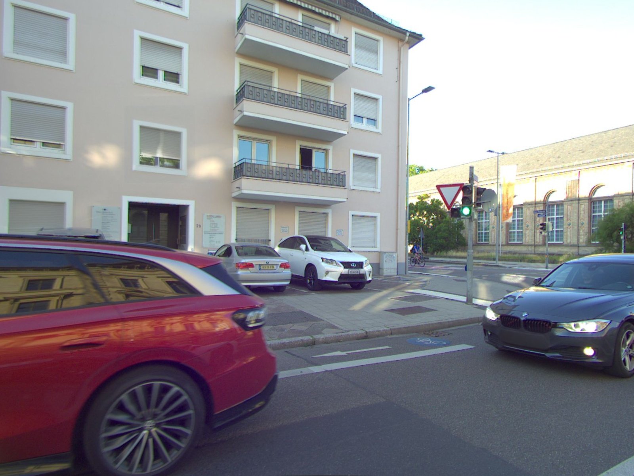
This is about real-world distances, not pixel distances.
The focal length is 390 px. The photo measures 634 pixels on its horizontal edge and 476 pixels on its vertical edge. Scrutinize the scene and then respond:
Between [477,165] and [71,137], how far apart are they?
5632cm

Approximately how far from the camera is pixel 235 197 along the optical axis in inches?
591

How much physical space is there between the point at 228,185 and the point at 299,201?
3047mm

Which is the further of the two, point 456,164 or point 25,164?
point 456,164

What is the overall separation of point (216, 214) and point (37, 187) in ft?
17.9

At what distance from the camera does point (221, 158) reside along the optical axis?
48.3 feet

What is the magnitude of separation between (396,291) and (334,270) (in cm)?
203

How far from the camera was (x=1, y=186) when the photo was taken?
1158 cm

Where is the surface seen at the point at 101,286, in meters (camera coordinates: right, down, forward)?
(-1.48, 0.32, 2.72)

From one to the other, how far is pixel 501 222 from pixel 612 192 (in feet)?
42.5

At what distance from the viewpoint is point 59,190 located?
1227 cm

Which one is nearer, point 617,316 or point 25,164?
point 617,316

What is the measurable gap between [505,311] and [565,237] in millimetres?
43607

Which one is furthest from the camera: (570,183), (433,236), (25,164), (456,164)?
(456,164)

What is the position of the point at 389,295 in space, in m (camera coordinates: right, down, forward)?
(2.03, 1.54, 10.90)

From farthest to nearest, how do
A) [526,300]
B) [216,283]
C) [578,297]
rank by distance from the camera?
[526,300] > [578,297] > [216,283]

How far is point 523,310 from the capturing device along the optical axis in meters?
5.25

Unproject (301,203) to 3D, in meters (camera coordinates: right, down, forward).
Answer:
(-0.63, -1.37, 16.39)

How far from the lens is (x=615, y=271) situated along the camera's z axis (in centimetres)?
745

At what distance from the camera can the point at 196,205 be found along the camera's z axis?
46.9ft

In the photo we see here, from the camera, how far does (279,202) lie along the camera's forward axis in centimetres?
1590

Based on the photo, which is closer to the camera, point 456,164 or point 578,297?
point 578,297

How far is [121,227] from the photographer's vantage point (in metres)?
13.1
